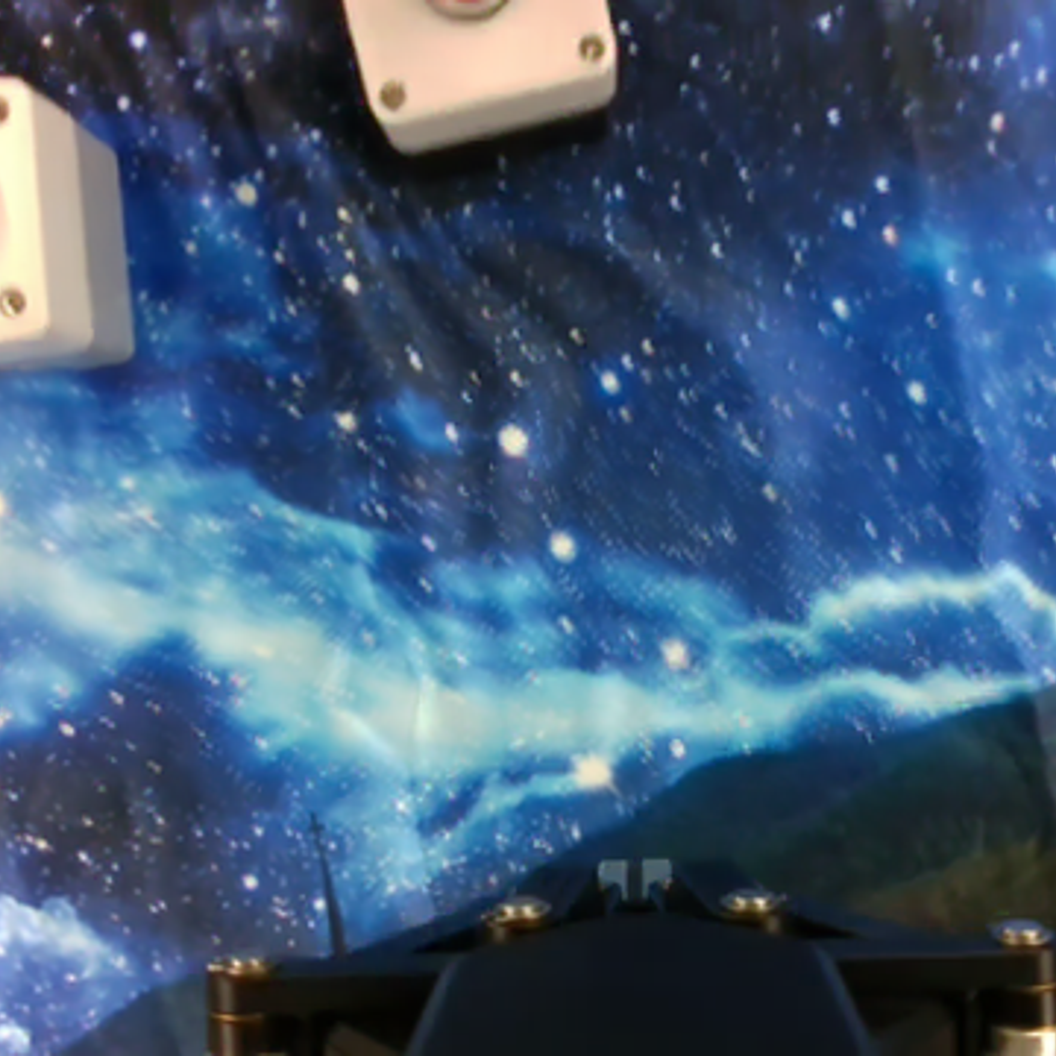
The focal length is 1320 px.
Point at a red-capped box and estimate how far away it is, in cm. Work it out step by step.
Pixel: (479, 68)
Endpoints: (362, 77), (617, 77)
Span in pixels = 617 - 362 = 255 px
Physical span ~ 7.2 cm
Depth = focal length * physical span / span in pixels = 1320 * 7.2 / 255 = 37.3 cm
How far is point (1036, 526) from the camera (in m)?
0.447
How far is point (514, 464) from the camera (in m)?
0.441
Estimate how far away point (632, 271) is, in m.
0.441
